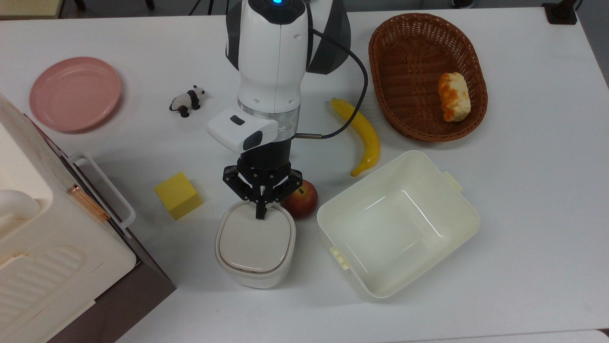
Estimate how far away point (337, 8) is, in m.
0.599
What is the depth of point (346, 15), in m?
0.608
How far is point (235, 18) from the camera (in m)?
0.566
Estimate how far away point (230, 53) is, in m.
0.573
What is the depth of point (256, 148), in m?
0.596
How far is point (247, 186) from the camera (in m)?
0.696
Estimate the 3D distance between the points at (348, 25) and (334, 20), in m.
0.024
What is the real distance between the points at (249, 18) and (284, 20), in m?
0.041
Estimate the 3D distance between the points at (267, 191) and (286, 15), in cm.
28.3
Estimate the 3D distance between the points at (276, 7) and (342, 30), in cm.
13.5
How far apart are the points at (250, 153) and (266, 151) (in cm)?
2.4
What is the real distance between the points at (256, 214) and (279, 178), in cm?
9.2
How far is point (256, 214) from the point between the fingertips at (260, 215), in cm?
1.2
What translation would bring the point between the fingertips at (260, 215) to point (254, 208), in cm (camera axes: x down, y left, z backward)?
-1.3, 0.7, 2.0
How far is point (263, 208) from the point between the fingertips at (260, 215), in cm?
2.9
